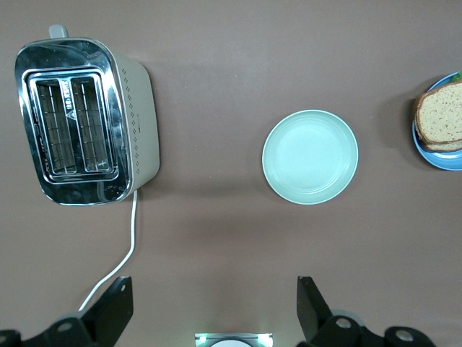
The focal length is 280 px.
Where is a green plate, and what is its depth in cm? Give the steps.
Location: (310, 150)
Edge pixels: (262, 157), (357, 157)
Apparent span = 357 - 262 = 95 px
Actual span ≈ 19.8 cm
Depth = focal length × actual span / apparent span = 280 × 19.8 / 95 = 58.4 cm
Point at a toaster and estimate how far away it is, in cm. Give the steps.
Location: (87, 99)
Edge pixels: (75, 37), (105, 203)
Apparent span = √((105 - 75)² + (203 - 37)²) = 169 px
Actual span ≈ 24.5 cm
Depth = focal length × actual span / apparent span = 280 × 24.5 / 169 = 40.6 cm
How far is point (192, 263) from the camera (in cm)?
65.8
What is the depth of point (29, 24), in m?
0.561
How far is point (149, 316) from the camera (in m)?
0.692
